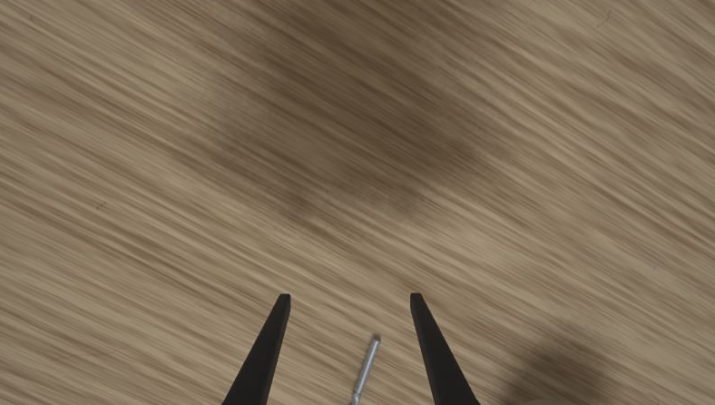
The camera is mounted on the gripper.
**Question:** Report the depth value at the surface at (187, 249).
1. 0.18 m 2. 0.33 m 3. 0.63 m
**Answer:** 1

**Question:** Could you estimate how far the surface at (582, 231) is from the camera?
1. 0.18 m 2. 0.12 m
**Answer:** 1

**Question:** Quick one: depth of the surface at (320, 103)?
1. 0.06 m 2. 0.16 m 3. 0.04 m 4. 0.10 m
**Answer:** 2

